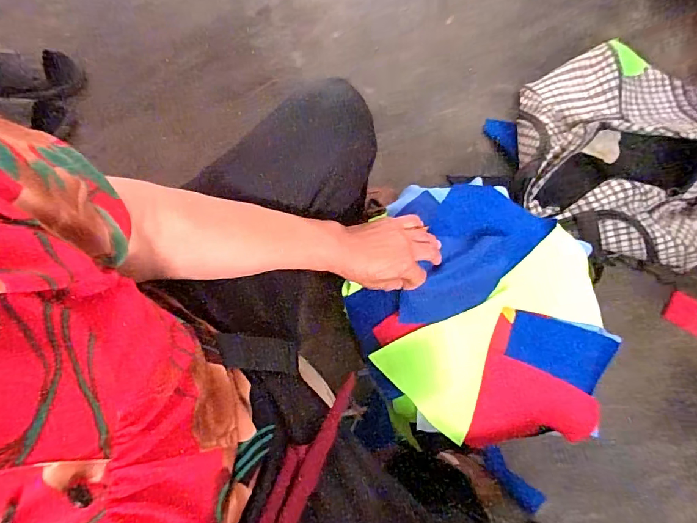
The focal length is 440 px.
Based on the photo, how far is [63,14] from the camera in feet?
3.475

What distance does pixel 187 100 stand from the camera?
1012 millimetres

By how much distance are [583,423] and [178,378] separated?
501 mm

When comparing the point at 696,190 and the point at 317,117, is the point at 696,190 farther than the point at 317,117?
Yes

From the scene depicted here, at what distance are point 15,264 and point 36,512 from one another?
0.374 ft

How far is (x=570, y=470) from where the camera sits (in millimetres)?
857

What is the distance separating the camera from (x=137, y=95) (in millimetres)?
1003

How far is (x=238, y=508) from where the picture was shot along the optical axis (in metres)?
0.364

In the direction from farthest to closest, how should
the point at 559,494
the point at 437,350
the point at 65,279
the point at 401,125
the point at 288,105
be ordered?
the point at 401,125
the point at 559,494
the point at 437,350
the point at 288,105
the point at 65,279

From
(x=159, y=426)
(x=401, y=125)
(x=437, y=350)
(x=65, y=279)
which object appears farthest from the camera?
(x=401, y=125)

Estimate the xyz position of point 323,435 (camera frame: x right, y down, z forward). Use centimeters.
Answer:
(-2.3, 16.3, 41.5)

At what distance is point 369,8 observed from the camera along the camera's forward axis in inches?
41.49

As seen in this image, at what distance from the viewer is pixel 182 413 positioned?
308 millimetres

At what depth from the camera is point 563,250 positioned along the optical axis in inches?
23.92

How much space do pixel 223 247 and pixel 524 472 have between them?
30.12 inches

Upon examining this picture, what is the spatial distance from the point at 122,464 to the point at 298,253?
0.243m

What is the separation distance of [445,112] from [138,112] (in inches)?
27.41

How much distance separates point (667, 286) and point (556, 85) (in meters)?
0.475

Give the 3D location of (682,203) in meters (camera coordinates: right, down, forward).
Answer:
(0.678, -0.118, 0.893)

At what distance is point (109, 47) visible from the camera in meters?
1.025

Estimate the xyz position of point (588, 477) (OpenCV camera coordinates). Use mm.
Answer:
(462, 416, 849)

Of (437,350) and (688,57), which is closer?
(437,350)

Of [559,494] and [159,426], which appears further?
[559,494]
